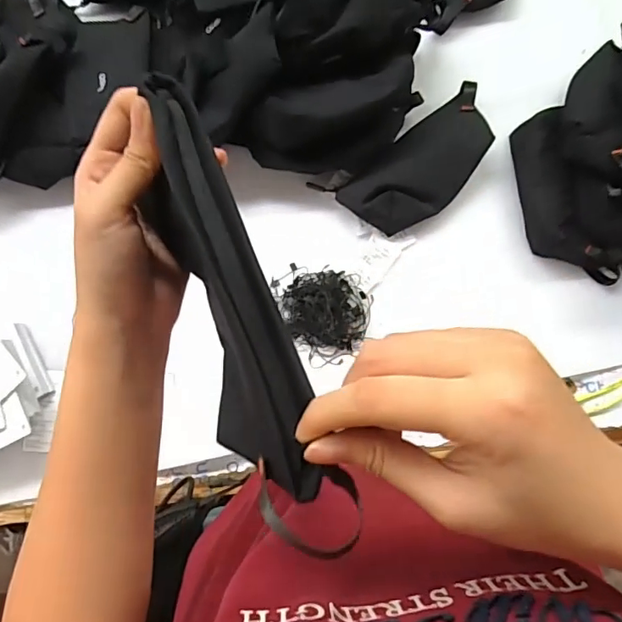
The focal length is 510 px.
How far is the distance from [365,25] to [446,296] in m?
0.300

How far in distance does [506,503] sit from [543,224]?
456mm

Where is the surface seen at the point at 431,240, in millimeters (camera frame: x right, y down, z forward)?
(143, -84, 601)

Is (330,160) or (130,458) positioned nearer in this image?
(130,458)

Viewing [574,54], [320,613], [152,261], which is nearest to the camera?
[320,613]

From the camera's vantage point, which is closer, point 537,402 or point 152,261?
point 537,402

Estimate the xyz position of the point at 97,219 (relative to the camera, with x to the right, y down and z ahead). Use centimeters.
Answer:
(-9.9, -4.2, 23.5)

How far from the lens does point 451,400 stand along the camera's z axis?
165 millimetres

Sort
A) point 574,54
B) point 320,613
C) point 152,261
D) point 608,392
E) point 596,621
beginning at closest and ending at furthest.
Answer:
point 596,621 < point 320,613 < point 152,261 < point 608,392 < point 574,54

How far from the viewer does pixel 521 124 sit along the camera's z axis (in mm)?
600

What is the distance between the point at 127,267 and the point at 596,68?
1.973 feet

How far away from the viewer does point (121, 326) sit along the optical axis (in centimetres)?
26.1

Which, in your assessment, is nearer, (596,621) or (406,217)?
(596,621)

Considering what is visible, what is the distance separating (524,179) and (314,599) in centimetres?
50.1

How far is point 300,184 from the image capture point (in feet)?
1.999

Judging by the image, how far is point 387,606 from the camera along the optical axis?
23.6cm

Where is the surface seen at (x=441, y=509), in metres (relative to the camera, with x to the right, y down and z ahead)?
(0.047, 0.071, 0.182)

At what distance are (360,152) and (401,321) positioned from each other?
8.10 inches

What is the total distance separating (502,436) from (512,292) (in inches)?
18.54

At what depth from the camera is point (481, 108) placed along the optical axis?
2.022ft

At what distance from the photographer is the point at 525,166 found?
1.888ft

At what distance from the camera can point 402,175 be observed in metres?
0.592

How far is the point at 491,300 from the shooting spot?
1.953 ft
